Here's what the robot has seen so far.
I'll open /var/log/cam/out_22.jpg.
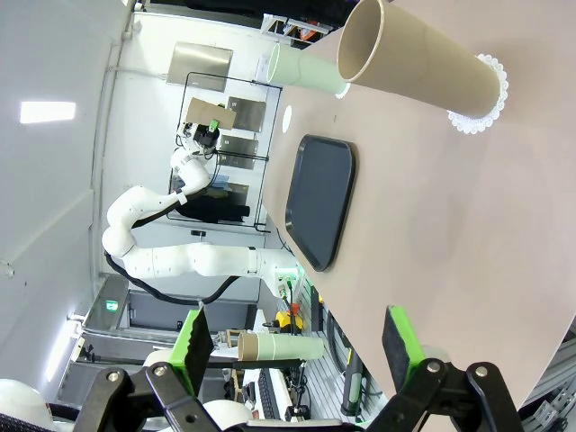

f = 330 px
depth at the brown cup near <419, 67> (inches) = 9.3
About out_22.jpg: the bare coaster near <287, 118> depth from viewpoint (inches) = 42.4
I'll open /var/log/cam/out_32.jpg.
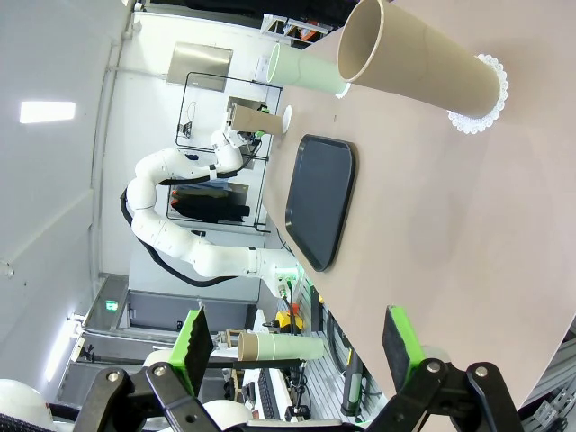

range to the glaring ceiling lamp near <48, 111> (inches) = 85.6
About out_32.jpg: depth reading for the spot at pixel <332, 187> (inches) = 25.8
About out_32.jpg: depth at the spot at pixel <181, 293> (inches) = 186.1
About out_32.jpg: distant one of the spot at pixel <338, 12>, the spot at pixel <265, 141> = spot at pixel <265, 141>
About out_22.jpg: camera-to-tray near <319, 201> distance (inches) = 28.0
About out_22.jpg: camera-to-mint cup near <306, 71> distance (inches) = 23.6
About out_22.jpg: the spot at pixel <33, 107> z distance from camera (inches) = 75.0
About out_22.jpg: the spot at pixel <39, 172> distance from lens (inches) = 90.1
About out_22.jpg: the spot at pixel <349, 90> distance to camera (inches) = 24.4
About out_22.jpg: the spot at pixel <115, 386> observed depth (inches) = 3.4
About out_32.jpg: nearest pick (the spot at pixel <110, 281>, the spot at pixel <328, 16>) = spot at pixel <328, 16>
